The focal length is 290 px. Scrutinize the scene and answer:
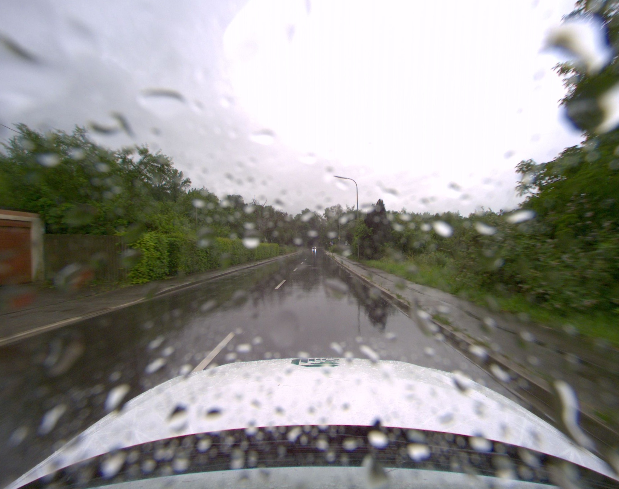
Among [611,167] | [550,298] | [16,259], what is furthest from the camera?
[16,259]

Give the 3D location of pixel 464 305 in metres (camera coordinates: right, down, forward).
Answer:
(3.62, 1.41, 6.84)

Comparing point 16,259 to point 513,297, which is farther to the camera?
point 16,259

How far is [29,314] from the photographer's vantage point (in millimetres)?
6642

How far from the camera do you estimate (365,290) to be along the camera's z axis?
85.9 ft

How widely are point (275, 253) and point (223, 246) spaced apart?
26.6m

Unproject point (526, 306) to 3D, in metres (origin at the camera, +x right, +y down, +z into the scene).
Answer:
(4.56, 1.28, 6.14)

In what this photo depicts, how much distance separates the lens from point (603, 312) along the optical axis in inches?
206

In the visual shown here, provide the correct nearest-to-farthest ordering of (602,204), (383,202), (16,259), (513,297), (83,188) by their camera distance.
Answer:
(513,297) → (602,204) → (16,259) → (83,188) → (383,202)

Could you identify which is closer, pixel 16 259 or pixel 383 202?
pixel 16 259

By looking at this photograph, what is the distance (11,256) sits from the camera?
1077 centimetres

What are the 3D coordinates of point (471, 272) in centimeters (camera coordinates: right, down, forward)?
(454, 79, 822)

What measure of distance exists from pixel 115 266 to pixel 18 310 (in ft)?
15.4

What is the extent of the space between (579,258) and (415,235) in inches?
725

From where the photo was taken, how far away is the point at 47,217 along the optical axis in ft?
38.7

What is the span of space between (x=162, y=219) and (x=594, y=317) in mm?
18828

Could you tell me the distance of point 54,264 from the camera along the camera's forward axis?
11.9 metres

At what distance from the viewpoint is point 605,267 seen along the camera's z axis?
599 centimetres

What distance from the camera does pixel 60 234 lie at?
39.1 ft

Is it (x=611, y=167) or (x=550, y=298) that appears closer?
(x=550, y=298)

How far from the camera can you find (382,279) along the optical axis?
501 inches

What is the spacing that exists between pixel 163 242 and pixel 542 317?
13703 mm

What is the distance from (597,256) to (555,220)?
2136mm
